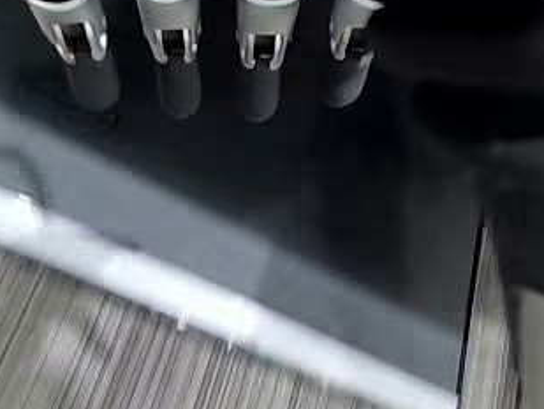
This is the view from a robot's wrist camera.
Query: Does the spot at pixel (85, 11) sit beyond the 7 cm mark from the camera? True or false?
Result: True.
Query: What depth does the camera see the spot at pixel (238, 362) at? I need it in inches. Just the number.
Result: 26.7
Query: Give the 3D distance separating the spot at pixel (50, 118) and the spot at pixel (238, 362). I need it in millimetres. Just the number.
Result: 364
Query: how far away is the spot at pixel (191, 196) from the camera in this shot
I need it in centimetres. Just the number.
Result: 54.1
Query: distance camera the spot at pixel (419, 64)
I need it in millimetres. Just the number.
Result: 67
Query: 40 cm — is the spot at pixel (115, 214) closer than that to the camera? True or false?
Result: False.
